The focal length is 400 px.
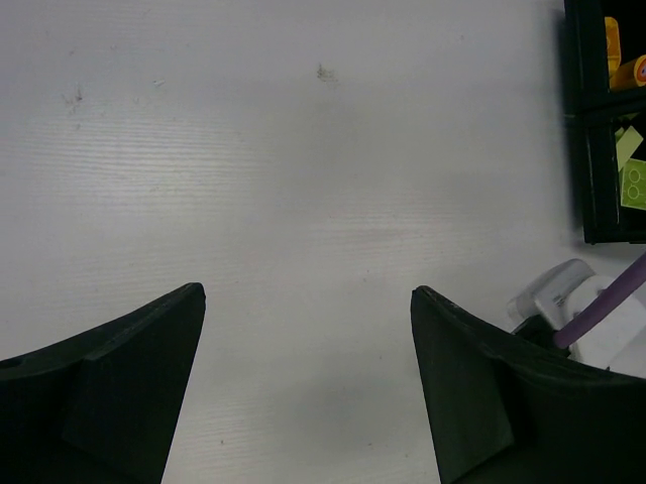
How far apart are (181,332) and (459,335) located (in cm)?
8.5

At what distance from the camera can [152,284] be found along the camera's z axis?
0.297 metres

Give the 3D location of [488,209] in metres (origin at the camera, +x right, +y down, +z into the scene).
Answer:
(0.156, -0.036, 0.363)

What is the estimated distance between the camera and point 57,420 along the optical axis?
68mm

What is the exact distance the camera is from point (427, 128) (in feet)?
1.154

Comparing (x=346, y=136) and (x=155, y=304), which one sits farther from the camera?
(x=346, y=136)

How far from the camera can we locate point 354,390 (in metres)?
0.330

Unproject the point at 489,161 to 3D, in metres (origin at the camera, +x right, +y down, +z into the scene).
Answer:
(0.158, -0.080, 0.365)

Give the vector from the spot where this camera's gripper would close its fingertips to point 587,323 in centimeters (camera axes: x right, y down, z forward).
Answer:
(12.0, 1.5, 1.7)

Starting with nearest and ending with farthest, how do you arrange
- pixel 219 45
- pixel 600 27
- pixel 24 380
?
pixel 24 380 → pixel 219 45 → pixel 600 27

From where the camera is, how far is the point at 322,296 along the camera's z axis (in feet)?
1.069

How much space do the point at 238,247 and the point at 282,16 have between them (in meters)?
0.196

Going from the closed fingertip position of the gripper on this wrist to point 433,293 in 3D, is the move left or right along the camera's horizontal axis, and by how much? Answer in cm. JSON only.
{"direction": "right", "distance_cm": 4.3}

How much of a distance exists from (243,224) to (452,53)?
0.247 metres

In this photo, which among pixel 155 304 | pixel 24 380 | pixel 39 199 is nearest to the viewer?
pixel 24 380

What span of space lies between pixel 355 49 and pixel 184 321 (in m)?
0.297

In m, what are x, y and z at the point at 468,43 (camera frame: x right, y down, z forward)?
(0.140, -0.190, 0.364)

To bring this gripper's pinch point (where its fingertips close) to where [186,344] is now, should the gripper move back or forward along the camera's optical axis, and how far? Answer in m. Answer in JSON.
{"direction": "back", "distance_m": 0.019}

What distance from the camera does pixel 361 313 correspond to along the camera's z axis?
0.333 metres

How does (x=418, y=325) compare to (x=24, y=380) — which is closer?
(x=24, y=380)

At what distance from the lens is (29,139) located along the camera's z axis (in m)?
0.282

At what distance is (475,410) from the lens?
0.280 feet

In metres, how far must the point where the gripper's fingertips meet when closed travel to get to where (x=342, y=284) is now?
0.183

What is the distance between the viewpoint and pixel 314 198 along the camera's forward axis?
1.073ft

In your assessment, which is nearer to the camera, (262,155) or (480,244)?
(262,155)

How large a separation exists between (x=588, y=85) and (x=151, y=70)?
1.225ft

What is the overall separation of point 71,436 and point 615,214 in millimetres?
411
